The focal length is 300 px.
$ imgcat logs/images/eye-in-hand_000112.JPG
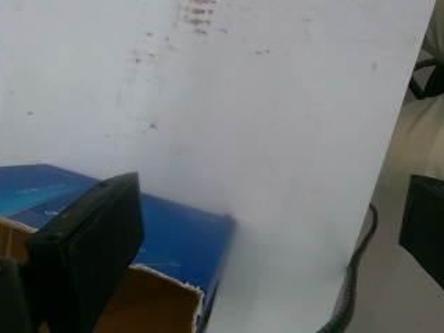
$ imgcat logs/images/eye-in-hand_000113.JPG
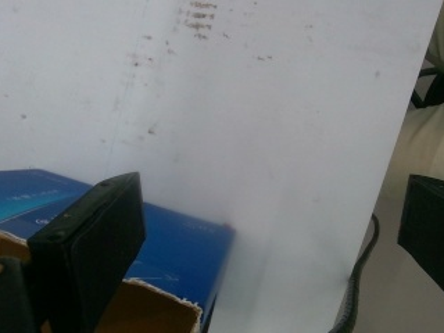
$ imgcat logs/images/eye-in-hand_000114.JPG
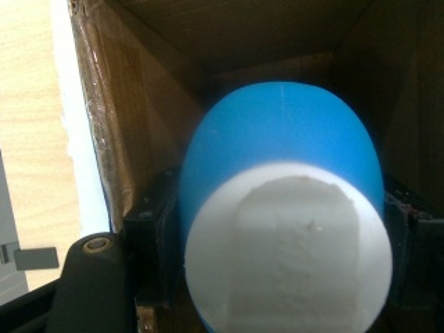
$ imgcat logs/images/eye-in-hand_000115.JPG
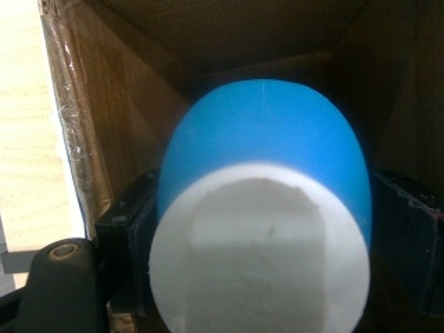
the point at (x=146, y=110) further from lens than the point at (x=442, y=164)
Yes.

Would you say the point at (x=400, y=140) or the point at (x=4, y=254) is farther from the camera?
point at (x=4, y=254)

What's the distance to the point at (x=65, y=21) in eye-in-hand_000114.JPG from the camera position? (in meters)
0.258

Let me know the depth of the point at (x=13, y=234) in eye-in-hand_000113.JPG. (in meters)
0.197

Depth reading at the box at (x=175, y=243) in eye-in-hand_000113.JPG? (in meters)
0.258

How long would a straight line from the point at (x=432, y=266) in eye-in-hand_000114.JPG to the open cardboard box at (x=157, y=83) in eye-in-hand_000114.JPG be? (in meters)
0.090

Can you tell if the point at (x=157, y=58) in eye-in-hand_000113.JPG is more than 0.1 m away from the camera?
Yes.

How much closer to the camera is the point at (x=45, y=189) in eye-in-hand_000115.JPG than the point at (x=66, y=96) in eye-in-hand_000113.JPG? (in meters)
0.067

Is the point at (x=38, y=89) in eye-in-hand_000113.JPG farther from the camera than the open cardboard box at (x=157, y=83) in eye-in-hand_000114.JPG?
Yes.

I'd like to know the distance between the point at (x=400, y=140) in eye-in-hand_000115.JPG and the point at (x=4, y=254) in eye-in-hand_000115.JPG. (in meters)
0.362

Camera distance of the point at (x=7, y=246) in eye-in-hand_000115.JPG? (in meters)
0.309

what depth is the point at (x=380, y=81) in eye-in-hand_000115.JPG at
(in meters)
0.116

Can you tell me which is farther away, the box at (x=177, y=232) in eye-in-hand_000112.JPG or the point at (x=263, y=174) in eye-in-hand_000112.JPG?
point at (x=263, y=174) in eye-in-hand_000112.JPG

